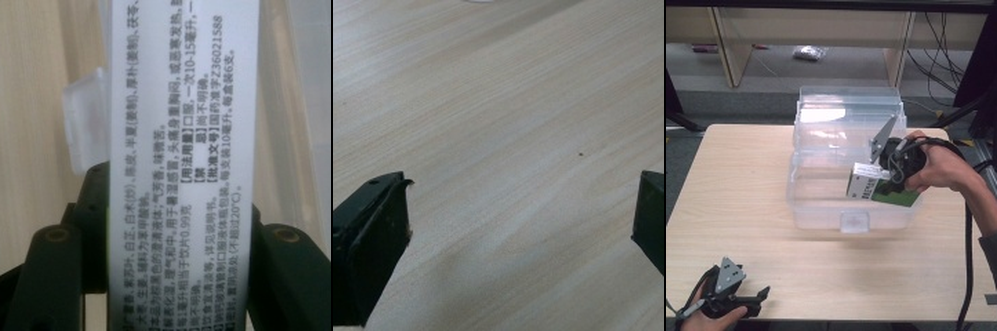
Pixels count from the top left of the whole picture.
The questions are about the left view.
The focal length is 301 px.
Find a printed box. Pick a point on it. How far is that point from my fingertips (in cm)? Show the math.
Where the fingertips would meet: pixel (148, 182), depth ~ 11.2 cm
Printed box: pixel (181, 138), depth ~ 6.4 cm
Ahead = object depth - fingertip depth = 6.4 - 11.2 = -4.8 cm
Right of the fingertips ~ 0.3 cm
Down from the fingertips ~ -1.2 cm
Total distance = sqrt(ahead**2 + right**2 + down**2) = sqrt((-4.8)**2 + 0.3**2 + (-1.2)**2) = 5.0 cm
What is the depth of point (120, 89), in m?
0.064
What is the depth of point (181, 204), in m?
0.066
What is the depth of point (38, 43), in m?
0.283
